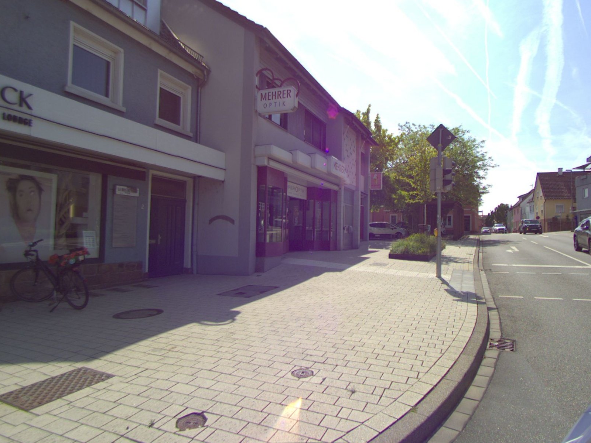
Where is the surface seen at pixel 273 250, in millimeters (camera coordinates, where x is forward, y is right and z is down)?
(10690, -613, 823)

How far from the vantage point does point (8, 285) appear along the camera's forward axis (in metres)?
6.65

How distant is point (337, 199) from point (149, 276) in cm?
810

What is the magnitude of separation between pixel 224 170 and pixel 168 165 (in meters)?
2.07

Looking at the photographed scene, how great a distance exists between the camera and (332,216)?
1620cm

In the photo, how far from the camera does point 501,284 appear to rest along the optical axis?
8.78 m

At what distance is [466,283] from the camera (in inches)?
349

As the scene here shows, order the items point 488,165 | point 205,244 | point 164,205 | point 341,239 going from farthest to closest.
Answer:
point 488,165 → point 341,239 → point 205,244 → point 164,205

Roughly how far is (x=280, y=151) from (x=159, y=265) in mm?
4516

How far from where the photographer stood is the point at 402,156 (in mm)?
27408

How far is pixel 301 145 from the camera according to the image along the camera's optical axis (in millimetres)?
13512

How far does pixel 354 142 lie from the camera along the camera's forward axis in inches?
667

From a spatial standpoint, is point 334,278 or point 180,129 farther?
point 180,129

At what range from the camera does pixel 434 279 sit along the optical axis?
9.24 meters

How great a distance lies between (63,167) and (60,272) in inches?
92.4

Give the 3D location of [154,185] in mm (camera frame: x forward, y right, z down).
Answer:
(10265, -3869, -944)

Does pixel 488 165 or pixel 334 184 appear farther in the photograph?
pixel 488 165

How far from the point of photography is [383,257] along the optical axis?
13641mm

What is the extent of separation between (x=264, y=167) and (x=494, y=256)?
11.2 meters

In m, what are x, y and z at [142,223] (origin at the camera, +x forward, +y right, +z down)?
(9.57, -3.89, 0.04)

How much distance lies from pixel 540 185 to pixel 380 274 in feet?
227

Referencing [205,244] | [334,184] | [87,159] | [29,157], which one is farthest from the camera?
[334,184]

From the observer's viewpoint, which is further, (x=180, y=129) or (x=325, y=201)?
(x=325, y=201)
